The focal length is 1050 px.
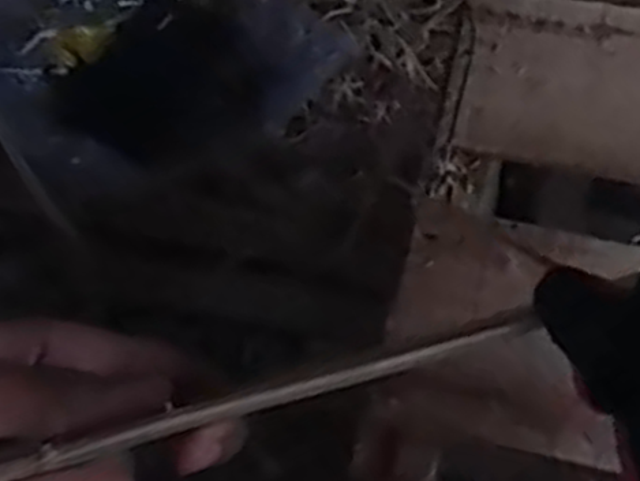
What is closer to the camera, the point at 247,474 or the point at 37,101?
the point at 247,474

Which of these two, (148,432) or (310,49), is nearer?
(148,432)

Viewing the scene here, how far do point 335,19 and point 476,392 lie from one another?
0.58 meters

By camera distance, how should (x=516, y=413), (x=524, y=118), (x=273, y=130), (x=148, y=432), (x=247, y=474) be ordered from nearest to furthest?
(x=148, y=432) < (x=516, y=413) < (x=524, y=118) < (x=247, y=474) < (x=273, y=130)

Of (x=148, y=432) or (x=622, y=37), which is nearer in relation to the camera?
(x=148, y=432)

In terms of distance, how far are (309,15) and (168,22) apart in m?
0.13

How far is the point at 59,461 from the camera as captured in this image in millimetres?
291

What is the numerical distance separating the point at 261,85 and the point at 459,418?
1.854ft

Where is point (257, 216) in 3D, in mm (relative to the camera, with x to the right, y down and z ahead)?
(-49, -19, 832)

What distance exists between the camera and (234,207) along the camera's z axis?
83.0 centimetres

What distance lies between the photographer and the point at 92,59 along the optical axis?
91.2 cm

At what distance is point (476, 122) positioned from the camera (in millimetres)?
435

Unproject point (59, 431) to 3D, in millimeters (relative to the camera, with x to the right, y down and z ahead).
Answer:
(-70, 51, 294)

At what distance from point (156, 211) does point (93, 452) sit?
0.54 m

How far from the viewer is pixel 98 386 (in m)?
0.31

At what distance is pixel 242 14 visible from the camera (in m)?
0.94

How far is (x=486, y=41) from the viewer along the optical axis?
1.480 feet

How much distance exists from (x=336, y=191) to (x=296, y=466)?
21.5cm

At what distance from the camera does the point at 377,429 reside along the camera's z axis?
0.37m

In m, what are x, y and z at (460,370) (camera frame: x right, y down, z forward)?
(0.050, 0.046, 0.372)

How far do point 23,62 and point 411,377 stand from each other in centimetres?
61.1

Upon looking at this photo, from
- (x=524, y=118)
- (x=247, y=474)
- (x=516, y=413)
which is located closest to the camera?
(x=516, y=413)

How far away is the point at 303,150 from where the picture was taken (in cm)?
86.1
